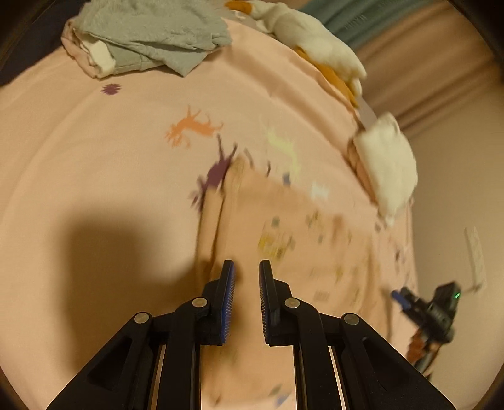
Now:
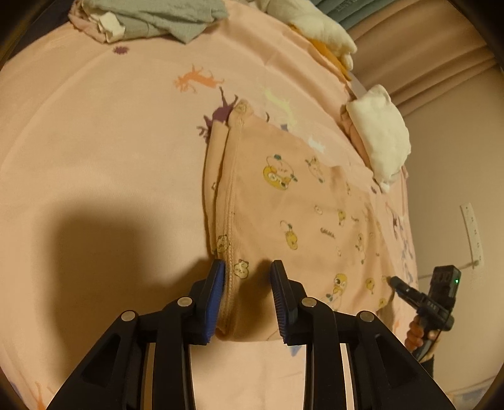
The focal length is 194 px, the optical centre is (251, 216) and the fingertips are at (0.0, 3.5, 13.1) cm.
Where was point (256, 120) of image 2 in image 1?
[254, 179]
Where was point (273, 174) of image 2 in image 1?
[269, 246]
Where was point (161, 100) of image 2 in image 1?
[151, 161]
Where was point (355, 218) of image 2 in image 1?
[353, 270]
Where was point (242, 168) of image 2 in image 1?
[235, 247]
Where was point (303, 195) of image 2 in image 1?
[299, 261]
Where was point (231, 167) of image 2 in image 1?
[225, 249]
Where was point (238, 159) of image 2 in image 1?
[232, 237]
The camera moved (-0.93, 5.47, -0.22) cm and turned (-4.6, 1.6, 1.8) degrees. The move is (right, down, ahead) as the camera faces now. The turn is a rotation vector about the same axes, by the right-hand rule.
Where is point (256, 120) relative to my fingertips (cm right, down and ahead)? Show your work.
Match in image 1: (254, 179)
Lens distortion: too large to triangulate
Depth: about 21.4 cm
Right of the camera: about 0.7 cm
Down from the camera: about -11.5 cm
From the fingertips = (right, down, depth) - fingertips = (0.7, -11.5, 21.4) - (0.0, 3.5, 13.1) = (0.7, -15.0, 8.3) cm
If I closed now, would that point be between the fingertips? no
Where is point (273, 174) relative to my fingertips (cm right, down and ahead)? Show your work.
Match in image 1: (269, 246)
Lens distortion: small
With the camera's turn undone = (269, 246) rotated by (4.6, -1.6, -1.8) degrees = (264, 230)
Shift in y = 230 - 174 = 56 px
Pixels from centre = 230 - 216 = 14 px
Depth = (focal length * move down - pixels from centre * move ahead) / shift = (194 * 5.47 - 14 * (-0.22)) / 56 = (1061.18 - (-3.08)) / 56 = 1064.26 / 56 = 19.0 cm
Right of the camera: about 2.3 cm
Down from the camera: about -4.2 cm
From the fingertips = (right, down, depth) - fingertips = (2.3, -4.2, 19.0) - (0.0, 3.5, 13.1) = (2.3, -7.7, 5.9) cm
If I closed now, would that point be between the fingertips? no
